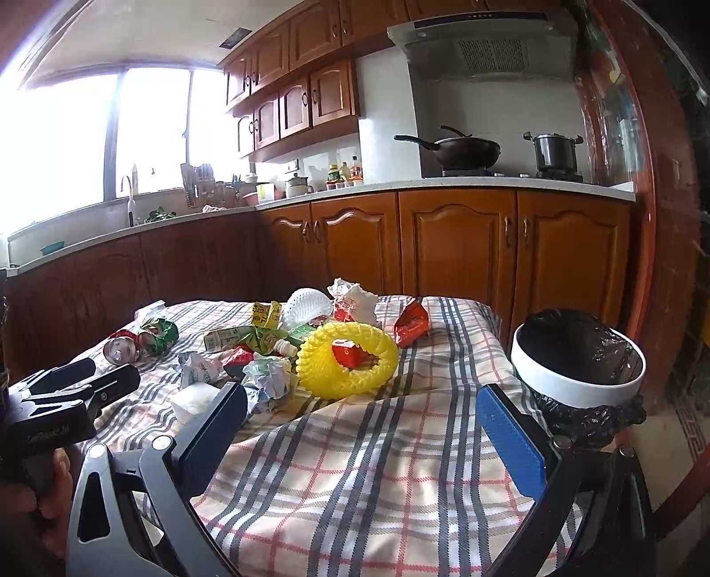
Estimate depth: the spot at pixel <411, 430>. [centimeters] Number only.
=> 22.5
I'm trying to figure out if the spot at pixel <319, 257> or the spot at pixel <491, 327> is closer to the camera. Which?
=> spot at pixel <491, 327>
what depth is the spot at pixel <403, 397> at
[centimeters] Number only.
=> 25.0
Which is the far one, the spot at pixel <233, 235> or the spot at pixel <345, 213>?
=> spot at pixel <233, 235>
Please estimate how far the spot at pixel <403, 397> lies from the spot at pixel <345, 213>. [centimeters] Number only.
=> 102.3
How far away does the spot at pixel <583, 274> sit from the point where this was shot? [centimeters] Number only.
=> 72.5
